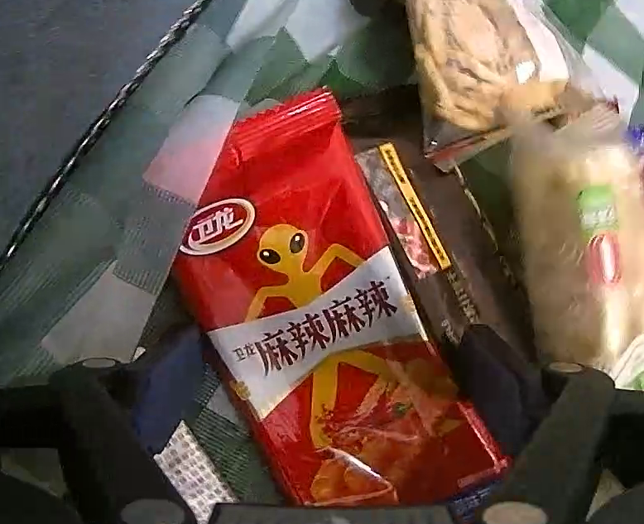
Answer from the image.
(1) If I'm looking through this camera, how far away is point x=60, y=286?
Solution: 12.5 cm
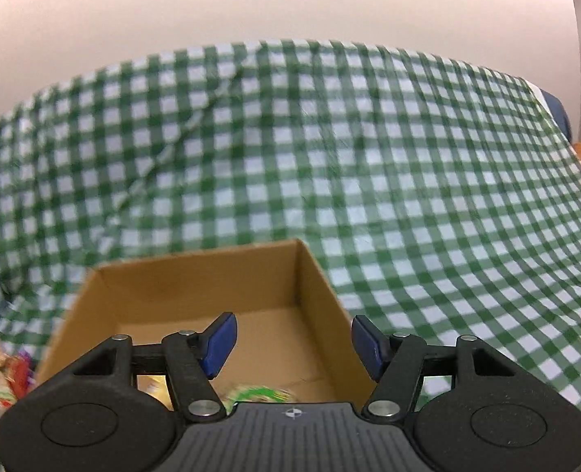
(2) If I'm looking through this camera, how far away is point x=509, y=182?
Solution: 60.9 cm
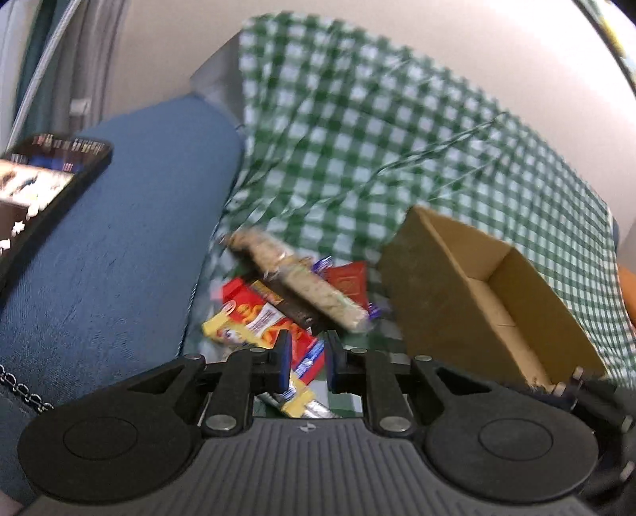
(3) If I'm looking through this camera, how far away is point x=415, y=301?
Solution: 37.7 cm
